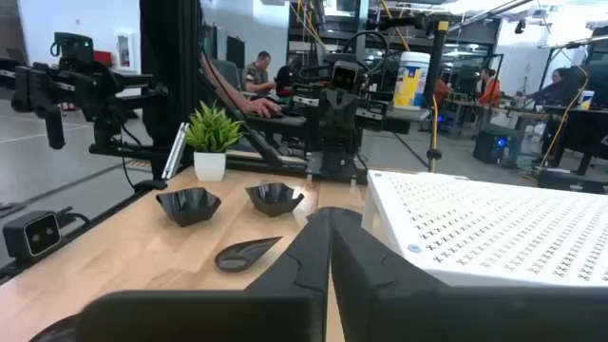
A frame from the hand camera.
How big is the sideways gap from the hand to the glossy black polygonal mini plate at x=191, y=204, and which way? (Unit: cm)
To line the gripper up with the glossy black polygonal mini plate at x=191, y=204, it needs to move 18.8 cm left.
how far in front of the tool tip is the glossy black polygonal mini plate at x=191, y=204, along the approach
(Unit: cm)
Counting only the direction the gripper points, the glossy black polygonal mini plate at x=191, y=204 is ahead of the jaw tips by 35.2 cm.
